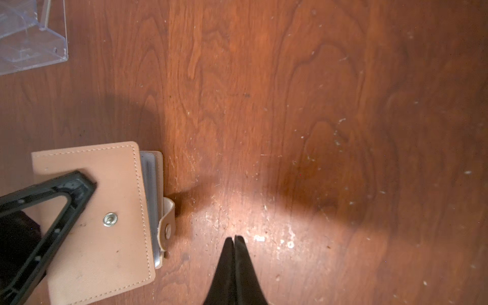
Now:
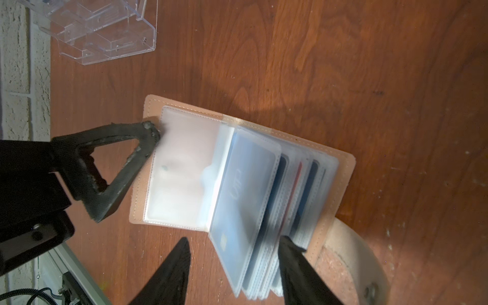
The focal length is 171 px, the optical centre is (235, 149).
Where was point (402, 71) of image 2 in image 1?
[259, 77]
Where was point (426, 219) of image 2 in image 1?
[285, 191]
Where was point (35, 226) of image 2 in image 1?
moved
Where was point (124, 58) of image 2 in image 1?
[38, 68]
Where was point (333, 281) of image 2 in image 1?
hidden
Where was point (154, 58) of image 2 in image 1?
[68, 69]
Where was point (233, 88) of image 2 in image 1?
[142, 96]
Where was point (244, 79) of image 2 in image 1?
[150, 87]
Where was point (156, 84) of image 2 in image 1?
[73, 94]
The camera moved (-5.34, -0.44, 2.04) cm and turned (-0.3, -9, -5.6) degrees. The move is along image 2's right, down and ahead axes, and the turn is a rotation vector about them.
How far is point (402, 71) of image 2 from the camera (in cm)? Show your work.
Match in image 1: (259, 77)
Lens distortion: small, but non-square pixels can throw off triangulation
Depth by eye ≈ 9.5 cm
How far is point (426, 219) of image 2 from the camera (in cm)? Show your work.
Match in image 1: (285, 191)
Lens distortion: small
Without the rotation = (285, 191) rotated by (0.3, 9, 5.6) degrees = (311, 199)
Shift in x = 311 - 426 = -115 px
Pixels from centre = 311 - 235 = 76 px
Depth = (focal length · move right - pixels from centre · move ahead) / shift = (171 · (-5.34) - 76 · 2.04) / (-115) = (-913.14 - 155.04) / (-115) = -1068.18 / (-115) = 9.3 cm
